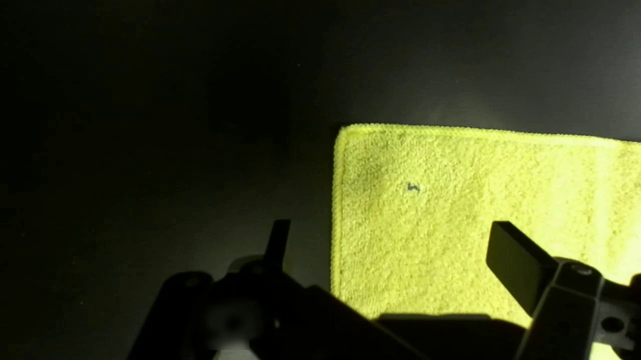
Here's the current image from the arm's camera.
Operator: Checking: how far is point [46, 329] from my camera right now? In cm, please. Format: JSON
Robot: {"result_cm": 20.0}
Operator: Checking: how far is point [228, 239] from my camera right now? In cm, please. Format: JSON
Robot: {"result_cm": 20.4}
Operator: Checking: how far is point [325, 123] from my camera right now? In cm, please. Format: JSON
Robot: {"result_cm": 19.8}
